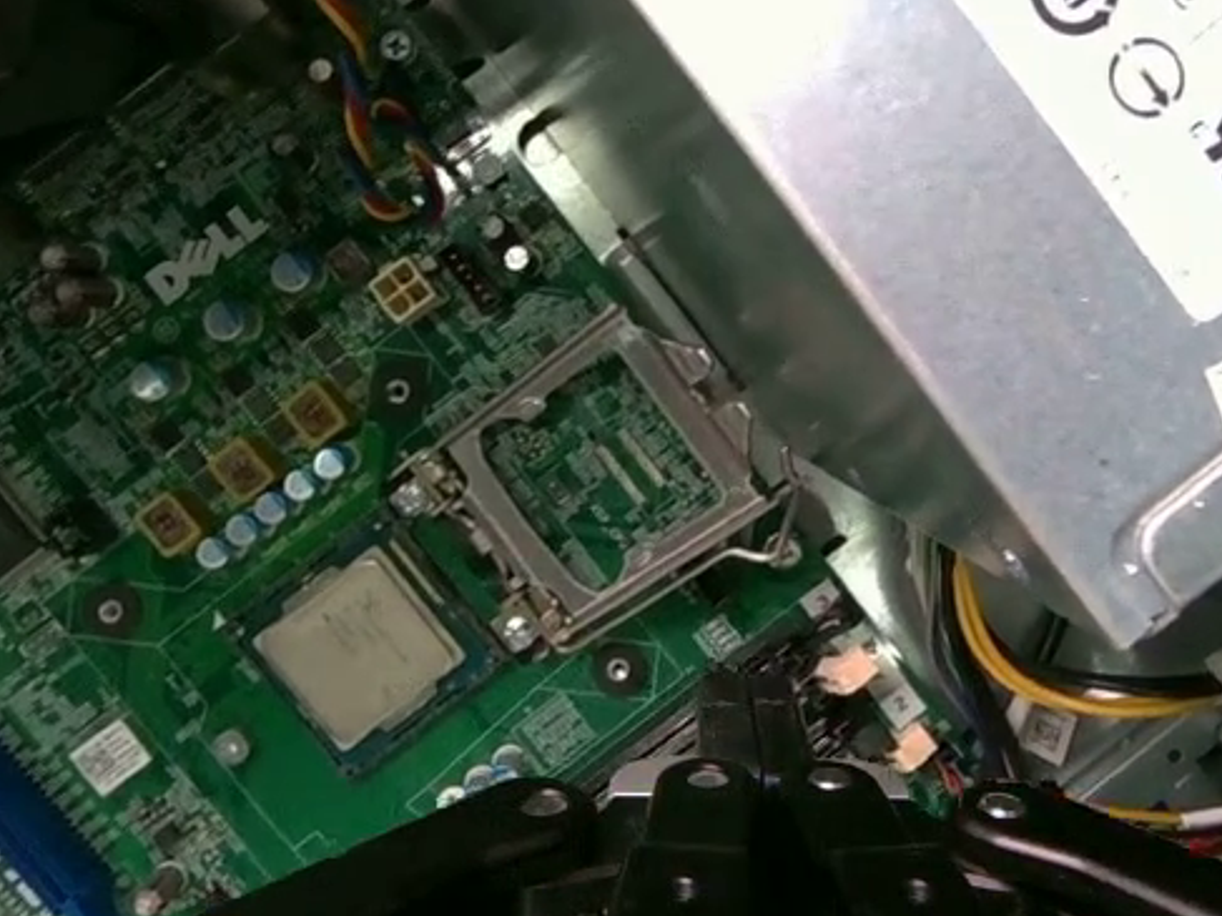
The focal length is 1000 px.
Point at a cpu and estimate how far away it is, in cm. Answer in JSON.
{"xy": [360, 646], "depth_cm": 20.3}
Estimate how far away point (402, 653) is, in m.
0.204
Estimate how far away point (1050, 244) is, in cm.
7.1
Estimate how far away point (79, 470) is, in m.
0.203
